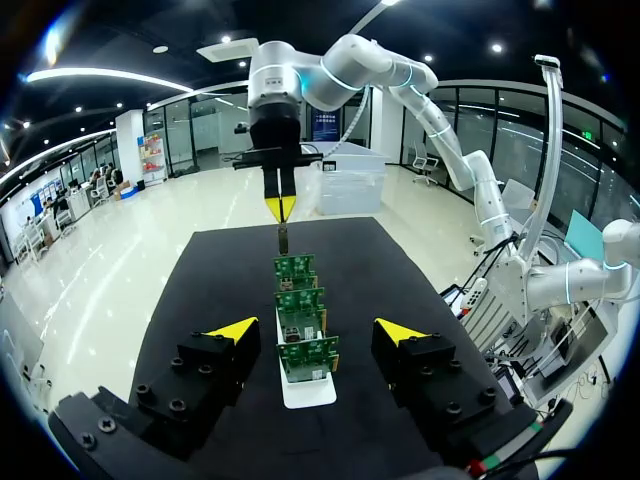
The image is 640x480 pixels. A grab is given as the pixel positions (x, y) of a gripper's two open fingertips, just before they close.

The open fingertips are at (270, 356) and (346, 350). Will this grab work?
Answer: Yes

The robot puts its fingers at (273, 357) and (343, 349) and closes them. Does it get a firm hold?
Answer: Yes

